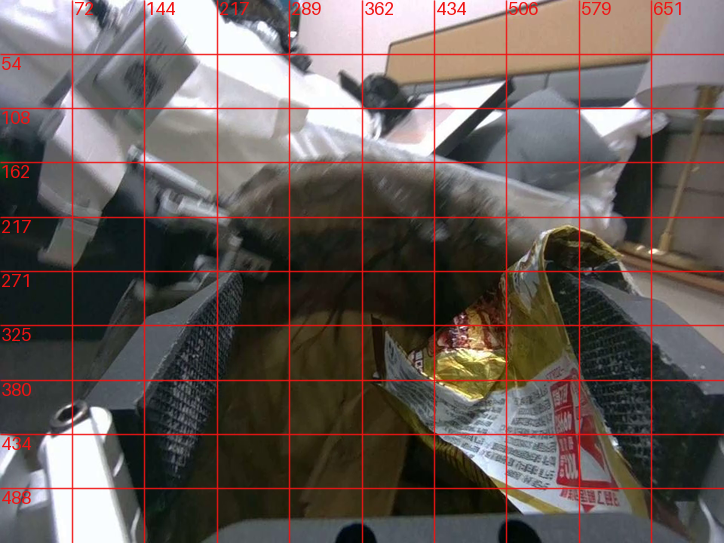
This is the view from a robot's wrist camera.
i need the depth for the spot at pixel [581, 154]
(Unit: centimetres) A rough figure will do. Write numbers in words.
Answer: One hundred two centimetres
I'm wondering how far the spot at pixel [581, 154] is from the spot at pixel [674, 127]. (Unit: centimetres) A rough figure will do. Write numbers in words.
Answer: Thirty-six centimetres
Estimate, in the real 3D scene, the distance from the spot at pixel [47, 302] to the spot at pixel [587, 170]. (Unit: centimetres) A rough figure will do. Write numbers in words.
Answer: One hundred twenty-two centimetres
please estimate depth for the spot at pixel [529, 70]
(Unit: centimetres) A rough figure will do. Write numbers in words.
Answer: One hundred sixty-five centimetres
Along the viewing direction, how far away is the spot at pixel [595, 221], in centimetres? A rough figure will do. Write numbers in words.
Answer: One hundred two centimetres
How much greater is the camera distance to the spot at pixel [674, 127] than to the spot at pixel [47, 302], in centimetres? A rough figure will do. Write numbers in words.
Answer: Sixty-one centimetres
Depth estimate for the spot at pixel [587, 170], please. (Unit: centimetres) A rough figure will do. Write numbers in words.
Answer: One hundred three centimetres
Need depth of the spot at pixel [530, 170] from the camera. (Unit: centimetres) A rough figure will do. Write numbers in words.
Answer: One hundred two centimetres
